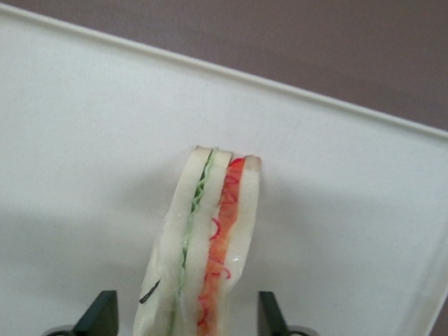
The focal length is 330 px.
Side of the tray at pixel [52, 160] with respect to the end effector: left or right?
left
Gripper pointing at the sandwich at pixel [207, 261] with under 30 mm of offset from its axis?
yes
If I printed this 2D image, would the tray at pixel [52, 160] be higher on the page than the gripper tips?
yes
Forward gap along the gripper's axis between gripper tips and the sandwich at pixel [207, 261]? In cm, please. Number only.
2
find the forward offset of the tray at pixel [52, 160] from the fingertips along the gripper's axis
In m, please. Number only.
0.07
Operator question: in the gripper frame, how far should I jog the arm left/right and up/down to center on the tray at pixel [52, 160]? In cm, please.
left by 10, then up by 7
